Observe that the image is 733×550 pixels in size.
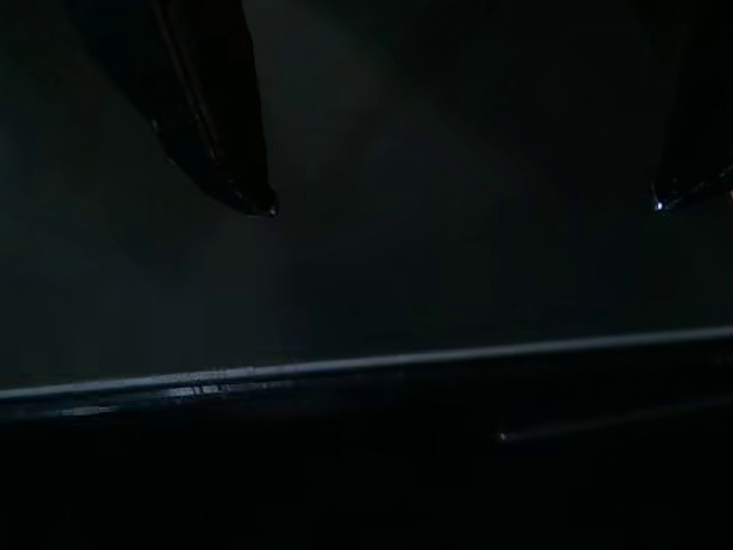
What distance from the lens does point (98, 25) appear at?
7.0 centimetres

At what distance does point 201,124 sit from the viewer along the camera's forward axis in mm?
83

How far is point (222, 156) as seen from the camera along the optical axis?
3.60 inches

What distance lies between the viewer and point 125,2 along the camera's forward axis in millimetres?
69

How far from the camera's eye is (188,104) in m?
0.080
